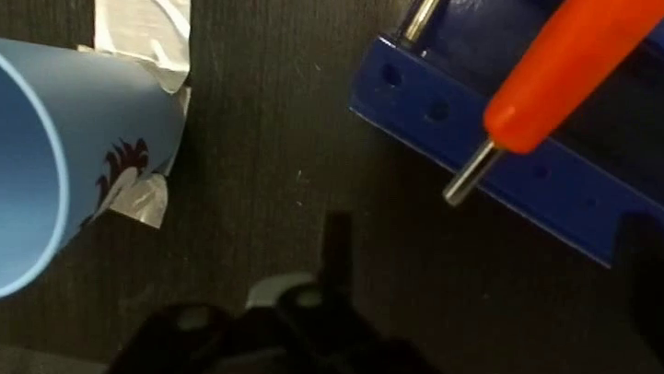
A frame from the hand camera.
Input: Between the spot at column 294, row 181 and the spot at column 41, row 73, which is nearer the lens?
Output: the spot at column 41, row 73
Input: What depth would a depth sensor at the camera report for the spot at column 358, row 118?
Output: 33.3 centimeters
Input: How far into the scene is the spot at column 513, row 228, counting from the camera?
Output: 33.2 centimeters
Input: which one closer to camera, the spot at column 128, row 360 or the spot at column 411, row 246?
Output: the spot at column 128, row 360
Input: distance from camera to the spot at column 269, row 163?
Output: 34.7 centimeters
